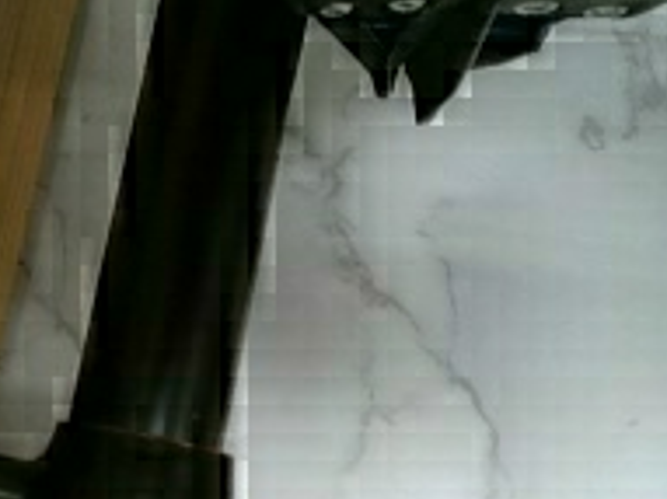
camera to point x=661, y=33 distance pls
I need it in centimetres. 26.3 centimetres or so.
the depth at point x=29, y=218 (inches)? About 9.6 inches.
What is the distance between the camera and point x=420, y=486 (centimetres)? Point x=420, y=486 sits about 23.8 centimetres away.
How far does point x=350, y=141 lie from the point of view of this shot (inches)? Approximately 10.0 inches.
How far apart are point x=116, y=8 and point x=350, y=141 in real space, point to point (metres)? About 0.065 metres.
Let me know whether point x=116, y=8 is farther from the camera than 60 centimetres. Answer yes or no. No
